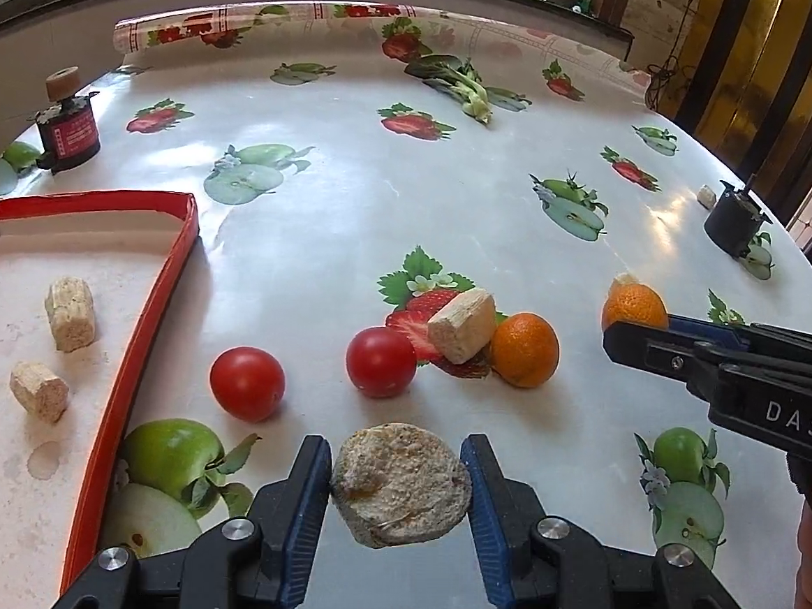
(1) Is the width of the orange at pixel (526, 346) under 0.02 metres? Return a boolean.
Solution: False
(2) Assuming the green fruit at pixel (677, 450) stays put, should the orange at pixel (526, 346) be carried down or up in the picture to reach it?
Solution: Down.
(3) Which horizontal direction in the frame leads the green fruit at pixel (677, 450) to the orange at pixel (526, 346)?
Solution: Left.
